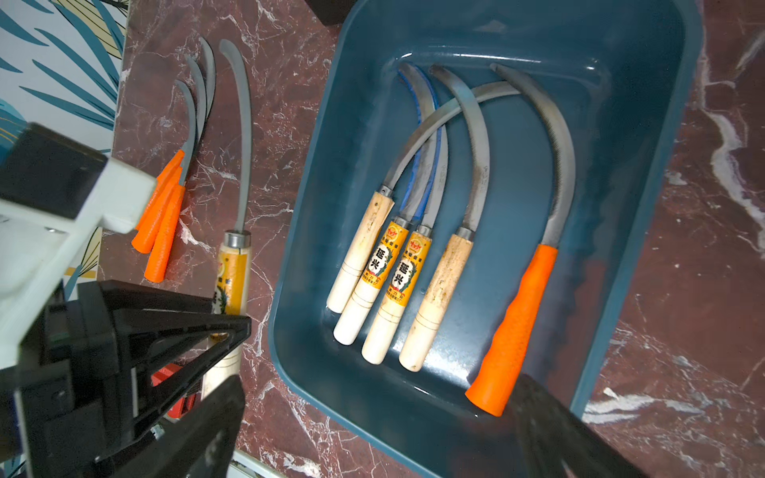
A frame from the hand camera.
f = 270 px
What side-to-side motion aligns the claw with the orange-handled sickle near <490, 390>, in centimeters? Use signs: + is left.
-9.8

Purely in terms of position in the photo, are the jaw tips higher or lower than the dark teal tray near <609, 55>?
lower

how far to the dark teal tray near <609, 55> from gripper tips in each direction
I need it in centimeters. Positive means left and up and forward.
-18.5, 11.2, 19.1

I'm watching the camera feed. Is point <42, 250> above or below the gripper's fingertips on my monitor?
above

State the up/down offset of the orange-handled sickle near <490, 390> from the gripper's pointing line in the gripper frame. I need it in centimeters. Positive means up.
-12.9

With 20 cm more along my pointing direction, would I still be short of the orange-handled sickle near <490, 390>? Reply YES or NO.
NO

